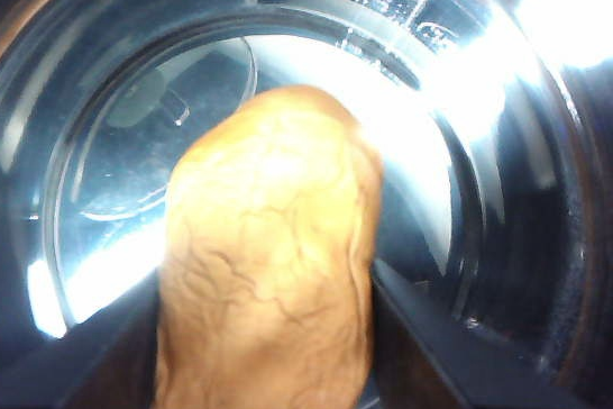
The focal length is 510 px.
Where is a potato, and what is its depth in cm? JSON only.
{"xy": [271, 266], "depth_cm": 9.2}
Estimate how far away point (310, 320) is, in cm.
9.0
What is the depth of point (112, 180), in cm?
16.8
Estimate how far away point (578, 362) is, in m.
0.13
